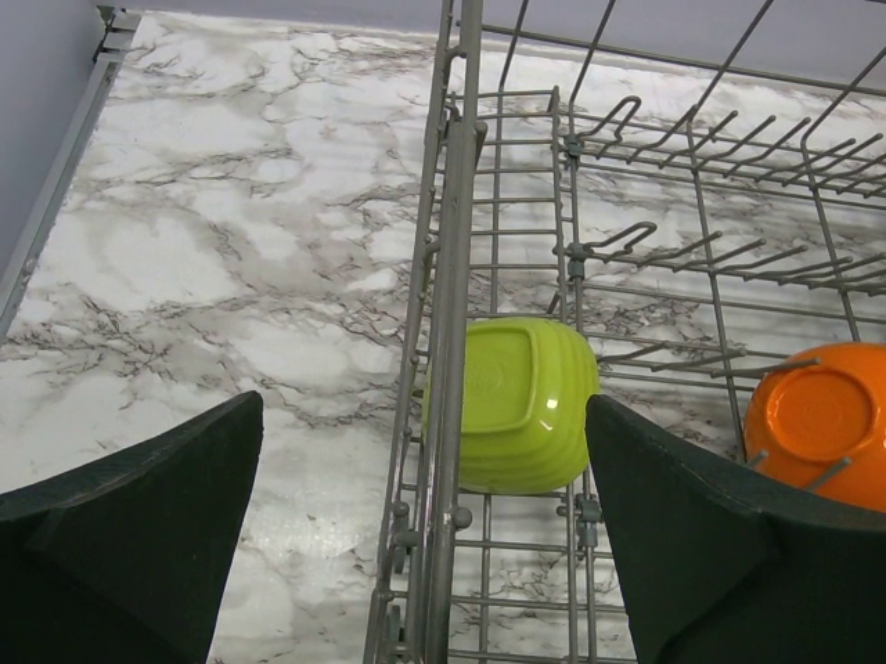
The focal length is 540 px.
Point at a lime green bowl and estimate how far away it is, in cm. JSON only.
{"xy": [530, 367], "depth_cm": 27.3}
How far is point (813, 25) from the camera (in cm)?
55.0
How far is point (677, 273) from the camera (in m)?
0.458
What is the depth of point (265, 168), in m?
0.455
